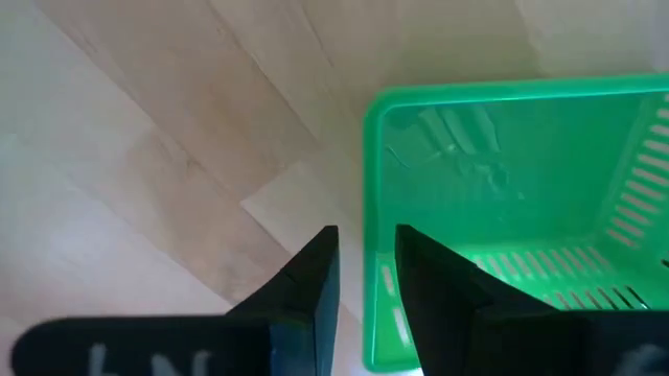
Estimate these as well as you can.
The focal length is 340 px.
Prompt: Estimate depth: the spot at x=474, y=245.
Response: Approximately 7 inches

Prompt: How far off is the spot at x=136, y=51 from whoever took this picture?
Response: Approximately 5 inches

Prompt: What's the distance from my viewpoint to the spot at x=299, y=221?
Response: Approximately 6 inches

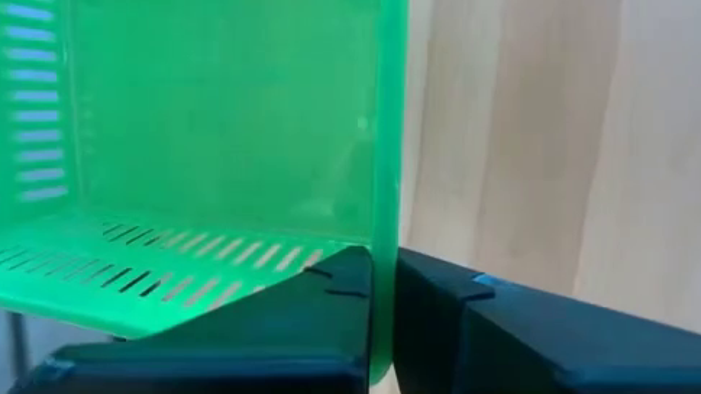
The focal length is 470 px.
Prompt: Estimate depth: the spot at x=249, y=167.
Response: Approximately 8 inches

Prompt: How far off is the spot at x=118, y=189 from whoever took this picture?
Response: Approximately 9 inches

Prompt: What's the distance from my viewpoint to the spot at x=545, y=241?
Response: Approximately 9 inches

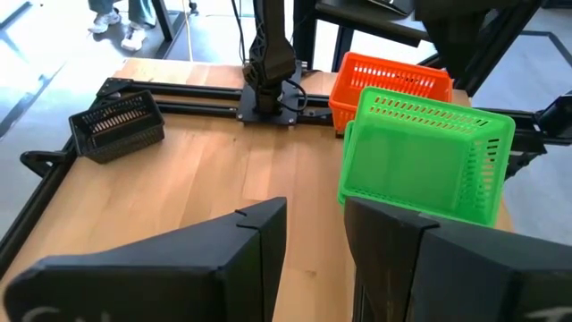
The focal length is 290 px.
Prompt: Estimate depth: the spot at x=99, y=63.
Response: Approximately 86 inches

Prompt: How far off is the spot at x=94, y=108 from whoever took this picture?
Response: Approximately 23 inches

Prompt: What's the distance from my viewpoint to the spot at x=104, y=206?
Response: Approximately 20 inches

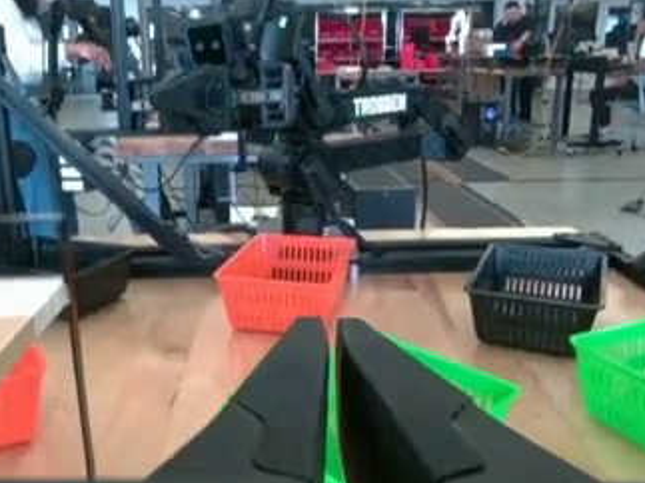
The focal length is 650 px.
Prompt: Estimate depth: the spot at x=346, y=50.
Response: Approximately 153 inches

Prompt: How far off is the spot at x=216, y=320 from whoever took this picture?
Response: Approximately 26 inches

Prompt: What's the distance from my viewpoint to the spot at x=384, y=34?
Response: Approximately 157 inches

